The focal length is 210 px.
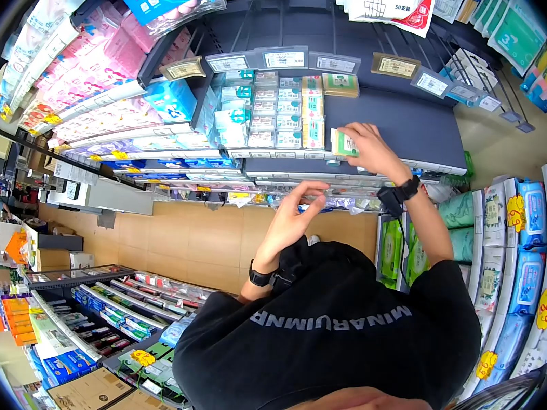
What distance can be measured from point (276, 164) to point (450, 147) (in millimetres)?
730

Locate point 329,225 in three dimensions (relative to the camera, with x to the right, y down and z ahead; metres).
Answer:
(0.416, 0.155, 1.534)

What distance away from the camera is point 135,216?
68.90 inches

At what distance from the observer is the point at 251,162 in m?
0.90

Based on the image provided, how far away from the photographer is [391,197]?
40.4 cm

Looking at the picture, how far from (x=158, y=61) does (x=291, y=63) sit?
0.27 meters

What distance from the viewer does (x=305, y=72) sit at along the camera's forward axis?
0.61m

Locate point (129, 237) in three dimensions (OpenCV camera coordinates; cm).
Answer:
(-149.1, 34.3, 181.3)

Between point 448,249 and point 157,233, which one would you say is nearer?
point 448,249

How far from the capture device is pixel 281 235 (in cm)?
35.9

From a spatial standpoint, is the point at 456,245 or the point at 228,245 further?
the point at 228,245

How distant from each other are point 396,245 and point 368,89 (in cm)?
98.8

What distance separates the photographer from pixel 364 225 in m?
1.53

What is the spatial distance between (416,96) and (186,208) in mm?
1751

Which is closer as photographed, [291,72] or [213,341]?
[213,341]

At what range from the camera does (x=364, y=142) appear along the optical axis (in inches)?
16.14

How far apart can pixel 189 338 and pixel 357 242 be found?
1.55 m

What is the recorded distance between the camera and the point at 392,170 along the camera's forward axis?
384 millimetres

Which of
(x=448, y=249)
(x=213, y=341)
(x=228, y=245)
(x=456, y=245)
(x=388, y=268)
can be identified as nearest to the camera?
(x=213, y=341)

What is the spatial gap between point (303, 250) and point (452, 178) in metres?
0.98

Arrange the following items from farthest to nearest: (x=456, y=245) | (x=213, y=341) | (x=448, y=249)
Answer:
(x=456, y=245) > (x=448, y=249) > (x=213, y=341)

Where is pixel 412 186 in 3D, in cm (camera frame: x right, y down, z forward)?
(28.7, -3.8, 37.0)

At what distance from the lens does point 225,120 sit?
600 mm
